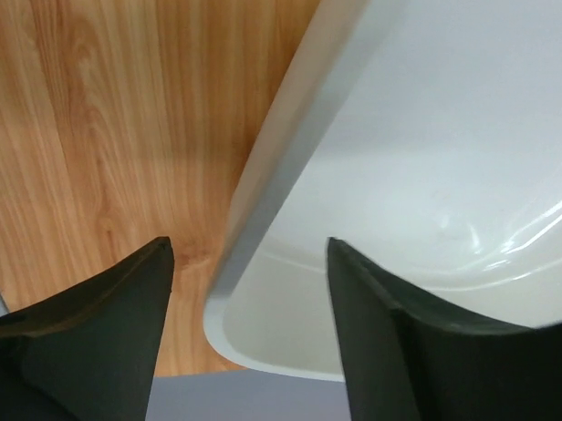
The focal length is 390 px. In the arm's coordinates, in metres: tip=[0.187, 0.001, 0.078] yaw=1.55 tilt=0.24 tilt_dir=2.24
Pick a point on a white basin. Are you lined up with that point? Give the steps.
White basin: at (460, 166)
Going straight down, the gripper lands at: (233, 247)
Gap right in the image ≈ 0.146 m
Gap up in the image ≈ -0.028 m, after correcting for the viewing angle (in raw pixels, the point is above the landing spot)
Image right, in the arm's axes = (cos(yaw), sin(yaw)) = (cos(1.55), sin(1.55)) = (0.021, 1.000)
Image up, in the arm's axes = (-sin(yaw), cos(yaw)) = (-1.000, 0.021)
Move = gap right × image right + gap up × image up = 0.146 × (0.021, 1.000) + (-0.028) × (-1.000, 0.021) = (0.031, 0.145) m
Target = tip + move = (0.187, 0.001) + (0.031, 0.145) = (0.218, 0.146) m
Distance to move = √(0.031² + 0.145²) = 0.148 m
Lined up (within 0.02 m)? 0.148 ≥ 0.02, so no
